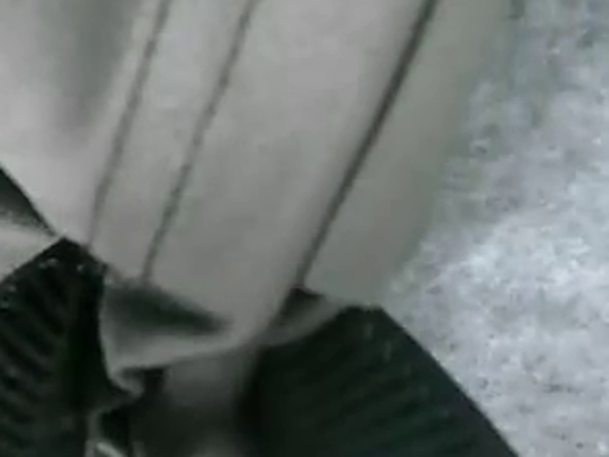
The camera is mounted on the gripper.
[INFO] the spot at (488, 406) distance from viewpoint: 14.3 centimetres
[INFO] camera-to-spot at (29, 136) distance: 10.6 centimetres
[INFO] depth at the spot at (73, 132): 10.5 centimetres
